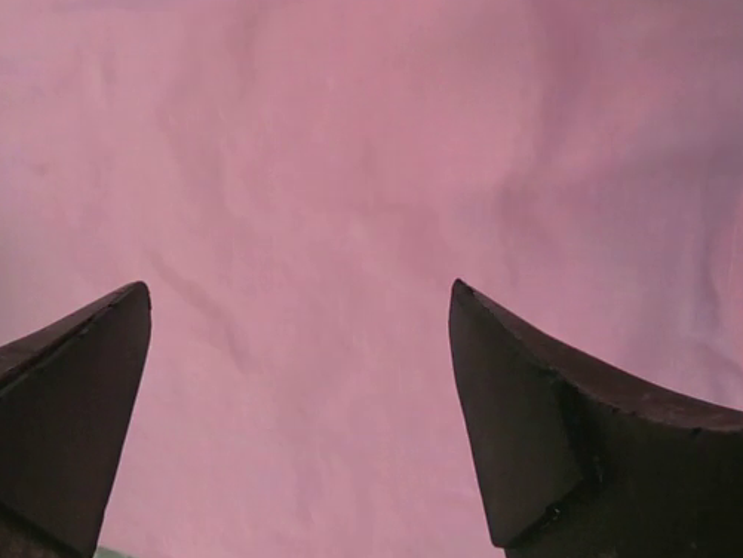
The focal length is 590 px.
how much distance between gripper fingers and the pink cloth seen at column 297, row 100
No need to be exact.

Approx. 0.14 meters

